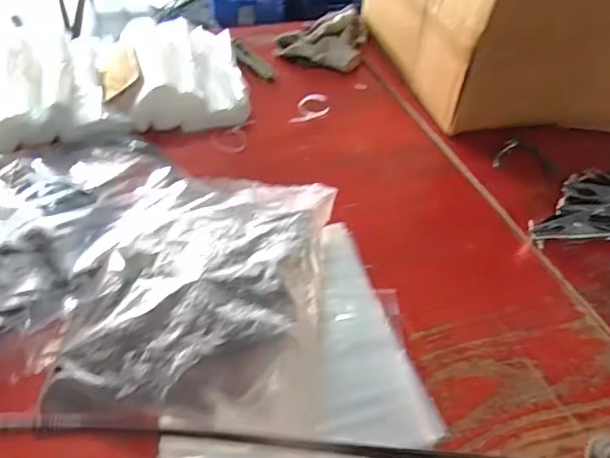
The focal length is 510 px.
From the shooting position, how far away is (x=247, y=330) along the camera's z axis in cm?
49.9

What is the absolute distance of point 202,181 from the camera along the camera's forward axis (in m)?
0.718

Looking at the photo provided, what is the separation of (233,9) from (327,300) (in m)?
2.219

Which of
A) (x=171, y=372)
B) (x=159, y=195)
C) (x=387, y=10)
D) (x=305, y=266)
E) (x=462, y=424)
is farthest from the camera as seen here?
(x=387, y=10)

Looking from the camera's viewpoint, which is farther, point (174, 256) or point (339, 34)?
point (339, 34)

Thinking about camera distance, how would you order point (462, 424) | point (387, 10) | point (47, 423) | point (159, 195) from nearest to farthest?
point (47, 423) < point (462, 424) < point (159, 195) < point (387, 10)

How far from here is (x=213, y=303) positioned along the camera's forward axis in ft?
1.720

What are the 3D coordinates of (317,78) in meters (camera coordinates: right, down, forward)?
(0.023, -0.292, 0.988)

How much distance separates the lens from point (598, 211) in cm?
72.8

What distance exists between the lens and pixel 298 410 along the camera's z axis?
497 mm

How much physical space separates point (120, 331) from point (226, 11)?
2.286 metres

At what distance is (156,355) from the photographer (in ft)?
1.615

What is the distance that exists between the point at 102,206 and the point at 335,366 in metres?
0.365

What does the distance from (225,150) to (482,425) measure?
525 millimetres

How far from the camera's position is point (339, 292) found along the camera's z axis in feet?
2.044

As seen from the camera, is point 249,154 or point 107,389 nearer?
point 107,389

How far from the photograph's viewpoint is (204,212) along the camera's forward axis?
0.647 meters

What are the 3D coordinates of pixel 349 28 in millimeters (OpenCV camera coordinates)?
(91, -415, 1054)

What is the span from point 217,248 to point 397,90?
1.800 feet

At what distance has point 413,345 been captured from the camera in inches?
23.06

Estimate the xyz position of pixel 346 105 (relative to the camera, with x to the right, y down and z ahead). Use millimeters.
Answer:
(73, -220, 908)

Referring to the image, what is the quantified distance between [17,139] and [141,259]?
0.346 meters

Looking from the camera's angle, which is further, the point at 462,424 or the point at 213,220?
the point at 213,220
